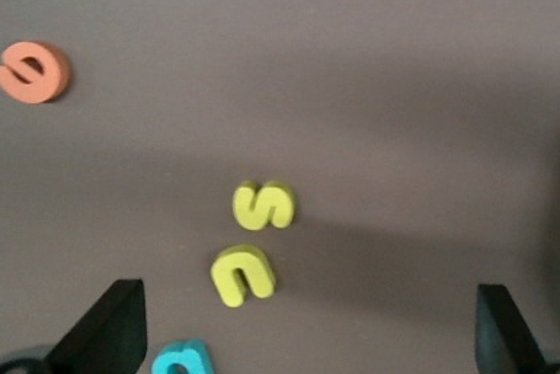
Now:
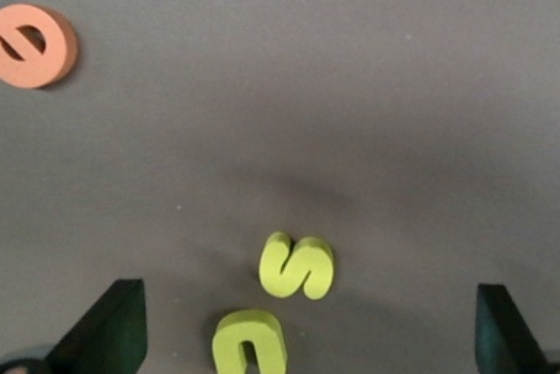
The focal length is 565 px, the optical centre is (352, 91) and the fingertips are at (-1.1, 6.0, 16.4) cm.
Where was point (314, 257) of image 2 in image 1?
[275, 195]
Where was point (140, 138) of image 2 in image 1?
[127, 127]
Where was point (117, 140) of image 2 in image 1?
[110, 132]
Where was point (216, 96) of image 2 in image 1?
[177, 85]
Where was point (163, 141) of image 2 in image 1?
[145, 126]
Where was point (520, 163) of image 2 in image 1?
[426, 96]
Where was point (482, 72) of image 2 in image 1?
[382, 26]
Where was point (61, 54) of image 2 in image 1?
[57, 73]
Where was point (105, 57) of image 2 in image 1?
[89, 70]
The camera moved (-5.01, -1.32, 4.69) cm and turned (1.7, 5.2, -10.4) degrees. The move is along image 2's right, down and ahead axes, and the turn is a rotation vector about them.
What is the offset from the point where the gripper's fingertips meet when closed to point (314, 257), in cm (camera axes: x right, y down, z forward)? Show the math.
In image 1: (275, 195)
Lens distortion: small
Without the rotation = (275, 195) rotated by (-1.7, -5.2, 10.4) degrees = (202, 194)
Parallax in x = 202 - 314 = -112 px
Pixels from centre = 202 - 352 = -150 px
Depth = (focal length * move right - pixels from centre * move ahead) / parallax = (565 * (-5.01) - (-150) * 4.69) / (-112) = (-2830.65 - (-703.5)) / (-112) = -2127.15 / (-112) = 19.0 cm
Right of the camera = (x - centre x) * depth / focal length = (314 - 352) * 19.0 / 565 = -1.3 cm
Down from the camera = (y - centre y) * depth / focal length = (257 - 91) * 19.0 / 565 = 5.6 cm
Offset = (right, down, depth) - fingertips = (-1.3, 5.6, 19.0) - (-1.1, 6.0, 16.4) = (-0.2, -0.4, 2.6) cm
Between the fingers? no
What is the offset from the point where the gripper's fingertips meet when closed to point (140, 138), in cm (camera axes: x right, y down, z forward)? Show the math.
In image 1: (127, 127)
Lens distortion: small
Without the rotation = (127, 127) rotated by (-1.7, -5.2, 10.4) degrees = (61, 98)
Parallax in x = 61 - 140 = -79 px
Pixels from centre = 61 - 352 = -291 px
Depth = (focal length * move right - pixels from centre * move ahead) / parallax = (565 * (-5.01) - (-291) * 4.69) / (-79) = (-2830.65 - (-1364.79)) / (-79) = -1465.86 / (-79) = 18.6 cm
Right of the camera = (x - centre x) * depth / focal length = (140 - 352) * 18.6 / 565 = -7.0 cm
Down from the camera = (y - centre y) * depth / focal length = (138 - 91) * 18.6 / 565 = 1.5 cm
Offset = (right, down, depth) - fingertips = (-7.0, 1.5, 18.6) - (-1.1, 6.0, 16.4) = (-5.9, -4.5, 2.2) cm
Between the fingers? no
